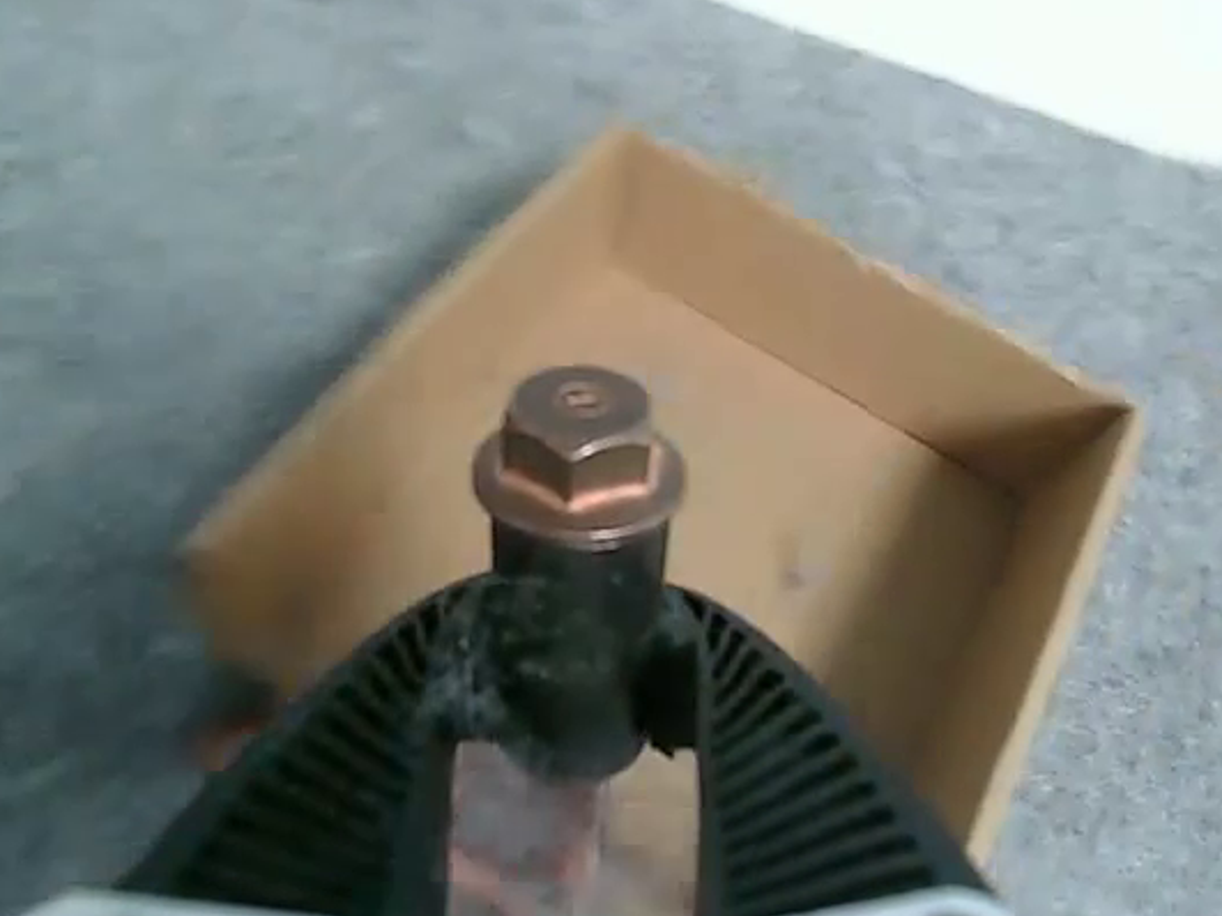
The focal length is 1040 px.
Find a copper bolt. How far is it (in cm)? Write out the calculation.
Position in the image: (576, 470)
Edge pixels: (501, 424), (679, 495)
Size in the image = √((679 - 501)² + (495 - 424)²) = 192 px
Real size ≈ 1.9 cm
Distance from the camera = focal length × real size / size in the image = 1040 × 1.9 / 192 = 10.3 cm
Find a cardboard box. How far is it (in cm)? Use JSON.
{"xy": [903, 495], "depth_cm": 28.3}
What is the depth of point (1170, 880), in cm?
24.0
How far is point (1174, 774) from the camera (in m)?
0.26
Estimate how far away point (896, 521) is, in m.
0.28
